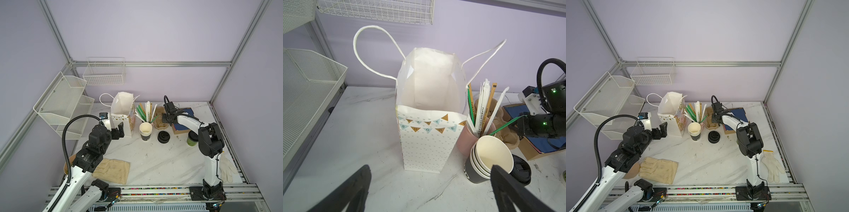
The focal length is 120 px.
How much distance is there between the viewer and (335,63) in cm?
36.1

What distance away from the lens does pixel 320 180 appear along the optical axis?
34.5 centimetres

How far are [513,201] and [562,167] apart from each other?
1.926 feet

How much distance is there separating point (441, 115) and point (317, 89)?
0.41 metres

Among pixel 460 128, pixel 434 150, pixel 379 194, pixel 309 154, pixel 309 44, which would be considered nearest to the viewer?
pixel 460 128

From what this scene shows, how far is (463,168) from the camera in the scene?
1.258 ft

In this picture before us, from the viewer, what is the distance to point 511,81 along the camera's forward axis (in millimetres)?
641

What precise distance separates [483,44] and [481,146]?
0.42 meters

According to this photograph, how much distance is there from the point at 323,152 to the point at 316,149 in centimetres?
2.7

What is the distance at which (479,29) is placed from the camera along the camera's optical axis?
0.46 m

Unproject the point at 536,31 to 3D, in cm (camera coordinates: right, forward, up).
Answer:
(47.7, 46.8, 29.7)

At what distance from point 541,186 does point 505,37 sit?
1.752ft

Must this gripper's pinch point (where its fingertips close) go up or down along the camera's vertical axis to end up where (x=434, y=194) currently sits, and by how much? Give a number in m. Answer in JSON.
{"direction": "down", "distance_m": 0.183}

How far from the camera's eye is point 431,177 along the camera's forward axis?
1.189 feet

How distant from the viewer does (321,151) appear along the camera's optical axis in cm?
39.6

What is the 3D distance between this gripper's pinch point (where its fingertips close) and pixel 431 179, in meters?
0.31

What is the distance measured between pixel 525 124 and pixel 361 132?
53.3cm

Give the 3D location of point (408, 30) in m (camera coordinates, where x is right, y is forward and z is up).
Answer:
(-0.060, 0.467, 0.275)

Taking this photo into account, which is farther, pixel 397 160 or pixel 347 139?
pixel 347 139

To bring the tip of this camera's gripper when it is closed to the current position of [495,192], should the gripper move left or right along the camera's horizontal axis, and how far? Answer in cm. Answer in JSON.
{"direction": "right", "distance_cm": 4.7}

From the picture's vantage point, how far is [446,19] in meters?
0.44

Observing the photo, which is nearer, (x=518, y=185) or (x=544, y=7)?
(x=518, y=185)

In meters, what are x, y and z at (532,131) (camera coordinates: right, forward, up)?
(0.308, 0.318, -0.069)

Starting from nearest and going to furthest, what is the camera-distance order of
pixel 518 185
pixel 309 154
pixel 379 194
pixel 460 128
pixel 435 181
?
pixel 518 185
pixel 460 128
pixel 379 194
pixel 435 181
pixel 309 154

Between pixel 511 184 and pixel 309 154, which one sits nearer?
pixel 511 184

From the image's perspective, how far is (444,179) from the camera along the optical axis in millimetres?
361

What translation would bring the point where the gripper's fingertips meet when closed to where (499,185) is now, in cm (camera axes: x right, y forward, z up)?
(4.7, -1.3, -0.4)
